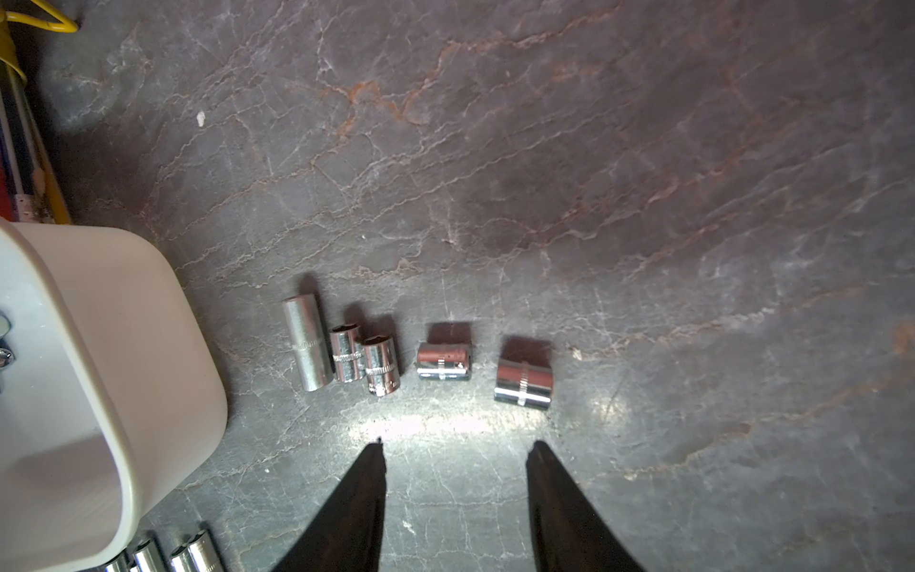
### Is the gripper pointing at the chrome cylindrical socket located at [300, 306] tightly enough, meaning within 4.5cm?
no

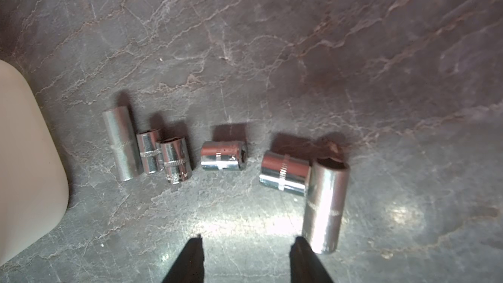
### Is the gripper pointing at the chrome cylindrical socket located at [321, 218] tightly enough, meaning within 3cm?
no

